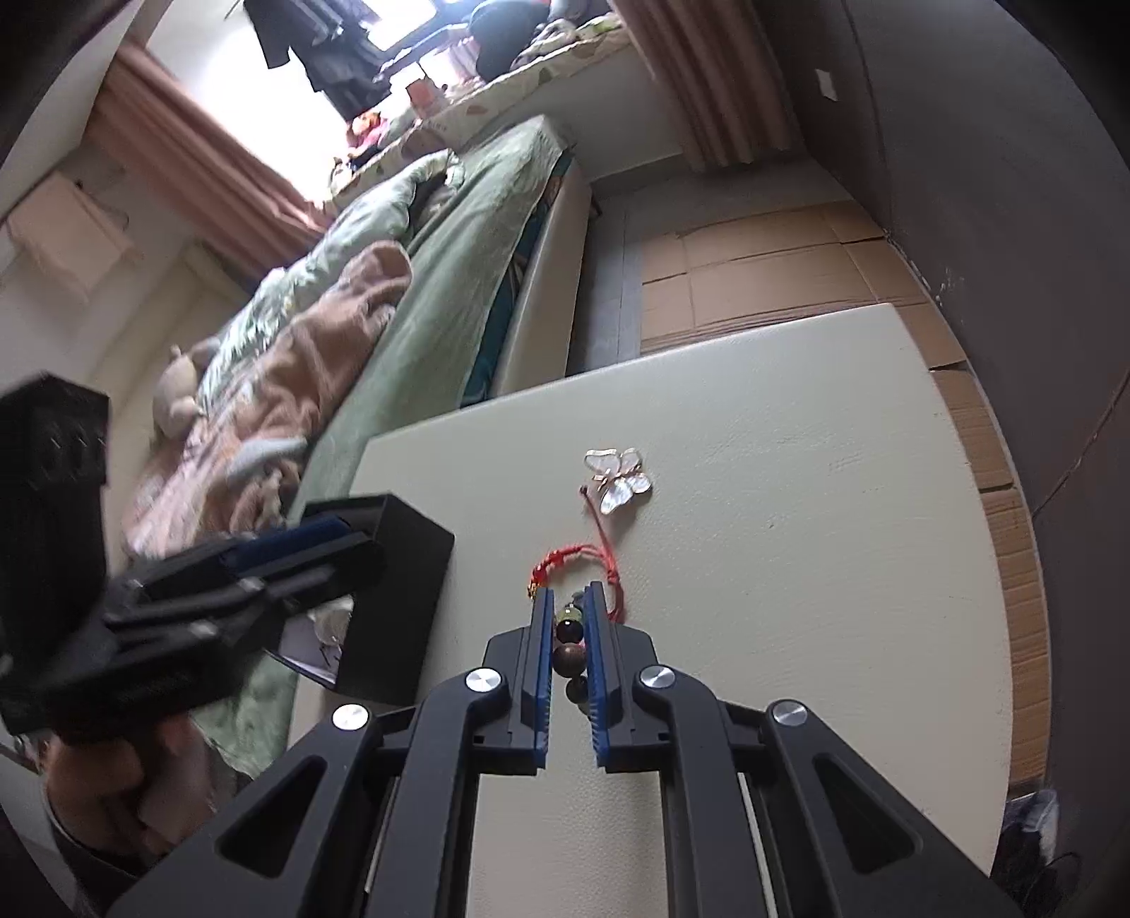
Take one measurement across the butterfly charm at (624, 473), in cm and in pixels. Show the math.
Physical size ≈ 2.5 cm
Edges: (597, 483), (642, 468)
Size in the image = √((642 - 597)² + (483 - 468)²) = 47 px
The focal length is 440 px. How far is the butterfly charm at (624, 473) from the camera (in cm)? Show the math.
Distance from the camera = focal length · physical size / size in the image = 440 · 2.5 / 47 = 23.4 cm
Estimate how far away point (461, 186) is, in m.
0.840
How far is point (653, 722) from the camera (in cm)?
7.0
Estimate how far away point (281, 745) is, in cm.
25.8
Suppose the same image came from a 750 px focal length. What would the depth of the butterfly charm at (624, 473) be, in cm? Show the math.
Distance from the camera = focal length · physical size / size in the image = 750 · 2.5 / 47 = 39.9 cm
